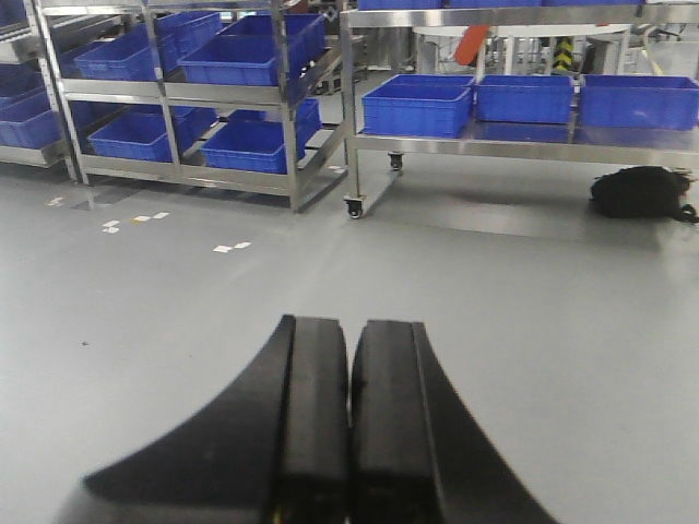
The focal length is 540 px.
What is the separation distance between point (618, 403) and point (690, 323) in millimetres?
467

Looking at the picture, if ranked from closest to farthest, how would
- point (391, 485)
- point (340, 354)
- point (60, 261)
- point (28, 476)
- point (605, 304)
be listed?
point (391, 485) < point (340, 354) < point (28, 476) < point (605, 304) < point (60, 261)

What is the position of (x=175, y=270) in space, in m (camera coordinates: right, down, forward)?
(-0.625, 0.120, 2.123)

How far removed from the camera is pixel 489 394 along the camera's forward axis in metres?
1.42

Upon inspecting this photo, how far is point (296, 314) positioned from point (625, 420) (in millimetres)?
979

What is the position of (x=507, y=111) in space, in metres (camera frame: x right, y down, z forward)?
(0.732, -0.544, 2.311)

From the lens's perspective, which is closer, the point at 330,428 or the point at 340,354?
the point at 330,428

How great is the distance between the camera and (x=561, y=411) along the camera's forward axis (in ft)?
4.38

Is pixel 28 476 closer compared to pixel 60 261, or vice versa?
pixel 28 476

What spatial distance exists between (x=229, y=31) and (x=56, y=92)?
0.87 m

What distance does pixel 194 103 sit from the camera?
2400 millimetres

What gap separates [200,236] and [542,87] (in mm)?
1569

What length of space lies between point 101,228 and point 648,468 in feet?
7.37

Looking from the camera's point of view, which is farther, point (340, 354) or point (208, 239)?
point (208, 239)

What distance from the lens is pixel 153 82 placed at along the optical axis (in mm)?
2412

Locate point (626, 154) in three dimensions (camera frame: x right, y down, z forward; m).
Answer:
(1.071, -0.314, 2.005)

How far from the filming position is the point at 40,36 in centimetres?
246.2

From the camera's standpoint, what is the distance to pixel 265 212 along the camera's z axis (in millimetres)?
2575

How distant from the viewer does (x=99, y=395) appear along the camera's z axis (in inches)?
59.27

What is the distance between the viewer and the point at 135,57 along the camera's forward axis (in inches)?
96.77

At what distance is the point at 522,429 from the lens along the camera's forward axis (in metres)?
1.32

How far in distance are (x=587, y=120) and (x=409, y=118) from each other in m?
0.71

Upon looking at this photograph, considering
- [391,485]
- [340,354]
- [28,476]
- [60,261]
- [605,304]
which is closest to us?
[391,485]
